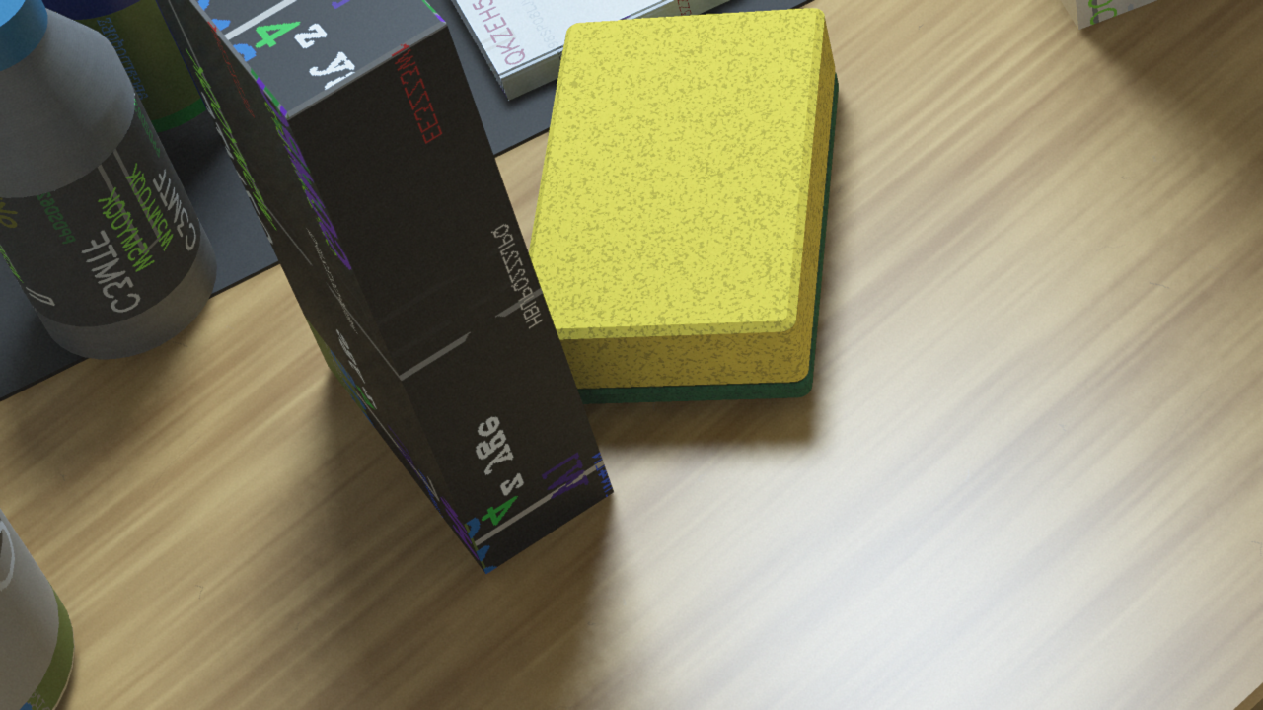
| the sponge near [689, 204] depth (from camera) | 73cm |
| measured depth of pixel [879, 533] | 70cm |
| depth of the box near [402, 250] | 62cm |
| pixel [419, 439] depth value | 68cm |
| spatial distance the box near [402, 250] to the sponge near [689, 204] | 13cm |
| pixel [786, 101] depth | 75cm |
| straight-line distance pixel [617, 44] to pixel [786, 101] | 6cm |
